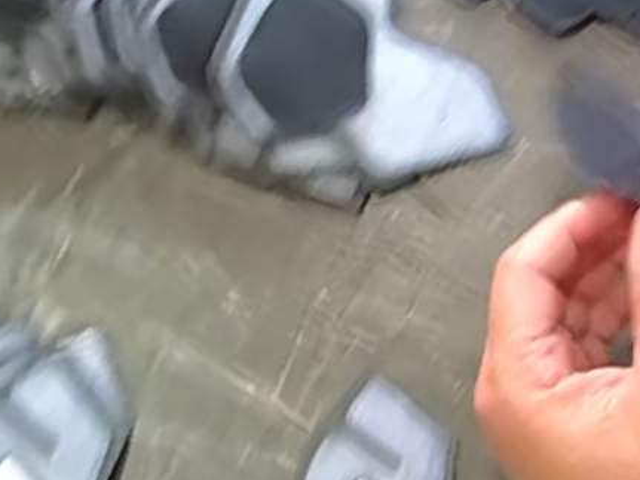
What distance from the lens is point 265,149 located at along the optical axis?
35.9 cm

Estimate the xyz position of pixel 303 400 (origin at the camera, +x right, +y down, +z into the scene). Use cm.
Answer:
(-0.4, 6.3, 36.8)

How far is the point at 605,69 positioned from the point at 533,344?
0.165m

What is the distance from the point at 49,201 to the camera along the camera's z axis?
0.399 metres

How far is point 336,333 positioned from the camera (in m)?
0.369

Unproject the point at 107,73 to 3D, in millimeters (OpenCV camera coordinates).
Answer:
(-81, -67, 361)

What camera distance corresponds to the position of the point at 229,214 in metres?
0.388

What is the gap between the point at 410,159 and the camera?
36.7 centimetres

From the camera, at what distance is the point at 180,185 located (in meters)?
0.393

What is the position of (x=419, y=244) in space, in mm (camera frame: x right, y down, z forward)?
(43, 1, 370)

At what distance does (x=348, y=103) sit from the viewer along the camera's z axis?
365mm

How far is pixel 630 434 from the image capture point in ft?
0.763

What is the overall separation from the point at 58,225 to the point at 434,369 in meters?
0.170

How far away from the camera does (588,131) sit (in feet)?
1.025

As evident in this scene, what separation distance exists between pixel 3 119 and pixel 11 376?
4.37 inches

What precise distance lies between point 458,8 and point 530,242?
15.4cm

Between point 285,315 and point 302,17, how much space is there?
12.3cm
